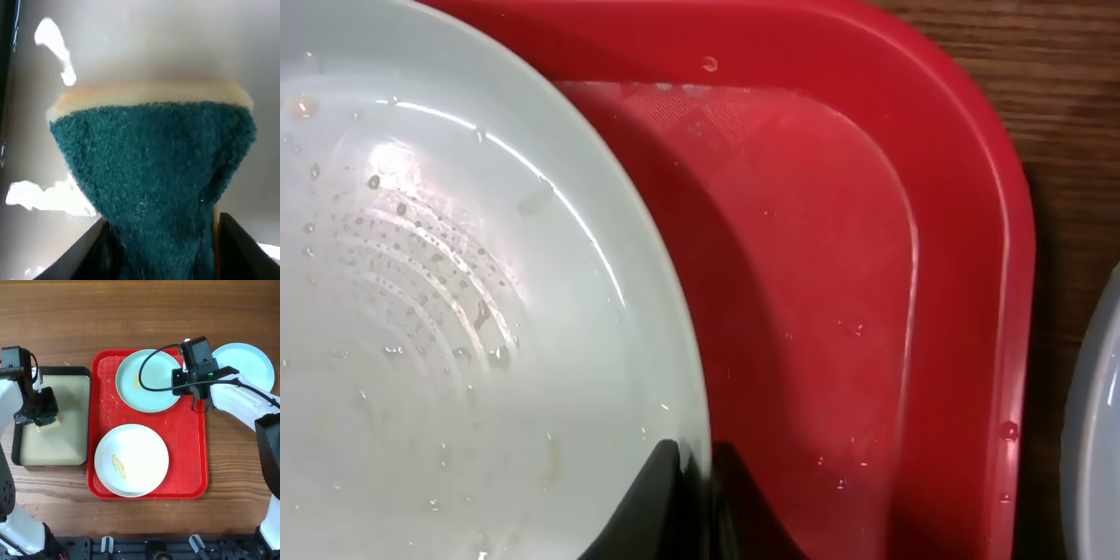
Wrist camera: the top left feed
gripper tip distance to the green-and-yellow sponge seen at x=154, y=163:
38 millimeters
